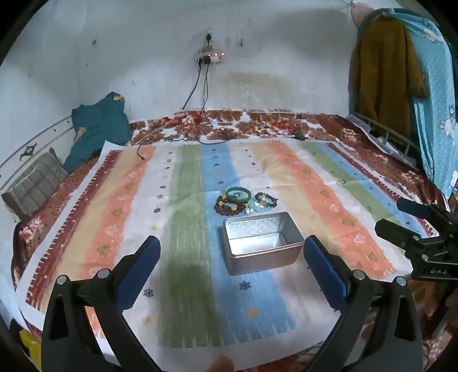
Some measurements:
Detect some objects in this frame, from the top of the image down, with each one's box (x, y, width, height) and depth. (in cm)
1. power strip: [194, 45, 31, 20], 83.1 cm
2. teal pillow: [63, 92, 70, 80], 78.9 cm
3. green bangle: [225, 187, 27, 16], 48.9 cm
4. silver metal box: [220, 212, 84, 64], 36.7 cm

